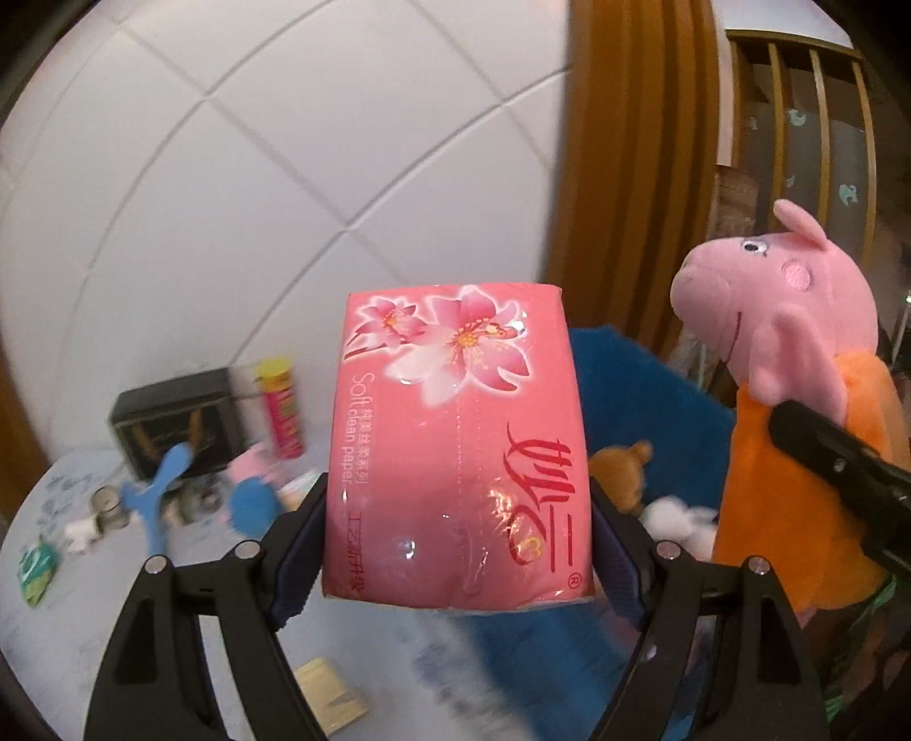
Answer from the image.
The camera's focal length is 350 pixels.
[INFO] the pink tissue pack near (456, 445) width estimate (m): 0.076
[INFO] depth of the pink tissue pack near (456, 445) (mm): 98
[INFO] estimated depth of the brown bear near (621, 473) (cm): 51.3
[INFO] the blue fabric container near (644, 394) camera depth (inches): 21.4
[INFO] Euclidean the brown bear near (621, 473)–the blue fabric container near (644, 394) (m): 0.145
